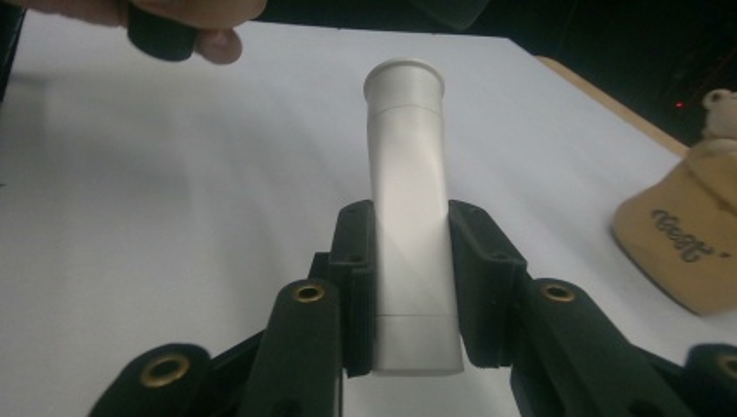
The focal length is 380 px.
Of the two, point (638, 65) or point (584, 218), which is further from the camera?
point (638, 65)

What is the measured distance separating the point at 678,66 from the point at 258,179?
192.9cm

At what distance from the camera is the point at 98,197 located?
17.3 cm

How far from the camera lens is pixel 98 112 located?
0.215 meters

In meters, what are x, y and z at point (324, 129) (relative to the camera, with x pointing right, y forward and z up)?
(-0.030, 0.255, 0.053)

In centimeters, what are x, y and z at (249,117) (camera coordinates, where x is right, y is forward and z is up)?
(-7.7, 24.5, 5.9)

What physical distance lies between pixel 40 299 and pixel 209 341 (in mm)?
63

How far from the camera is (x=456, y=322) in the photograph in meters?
0.075

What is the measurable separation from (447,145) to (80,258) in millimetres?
225

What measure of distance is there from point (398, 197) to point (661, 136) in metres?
0.491

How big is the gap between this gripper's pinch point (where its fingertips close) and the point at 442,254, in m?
0.033

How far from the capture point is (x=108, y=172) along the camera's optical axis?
18.5cm

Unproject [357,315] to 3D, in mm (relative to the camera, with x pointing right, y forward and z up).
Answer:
(-2, 67, -19)

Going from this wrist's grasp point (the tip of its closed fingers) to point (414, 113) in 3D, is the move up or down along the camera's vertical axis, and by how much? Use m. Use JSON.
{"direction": "up", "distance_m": 0.030}

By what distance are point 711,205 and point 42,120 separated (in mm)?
349

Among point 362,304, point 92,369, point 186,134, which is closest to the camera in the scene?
point 362,304

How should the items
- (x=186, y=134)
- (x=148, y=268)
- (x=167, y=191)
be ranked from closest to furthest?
(x=148, y=268), (x=167, y=191), (x=186, y=134)

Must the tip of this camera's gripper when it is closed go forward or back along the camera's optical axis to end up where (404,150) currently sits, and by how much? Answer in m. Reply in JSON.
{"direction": "back", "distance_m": 0.021}

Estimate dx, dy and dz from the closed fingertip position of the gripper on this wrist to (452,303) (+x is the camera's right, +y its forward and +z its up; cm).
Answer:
(0.8, -3.7, -1.3)

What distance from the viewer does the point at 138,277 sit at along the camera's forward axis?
5.91 inches

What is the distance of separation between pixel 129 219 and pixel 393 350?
5.88 inches

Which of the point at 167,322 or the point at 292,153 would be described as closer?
the point at 167,322

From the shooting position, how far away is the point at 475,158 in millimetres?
273

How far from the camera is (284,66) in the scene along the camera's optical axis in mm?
306

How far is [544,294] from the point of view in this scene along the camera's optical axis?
63 millimetres

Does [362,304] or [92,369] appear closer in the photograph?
[362,304]

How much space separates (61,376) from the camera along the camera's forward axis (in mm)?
120
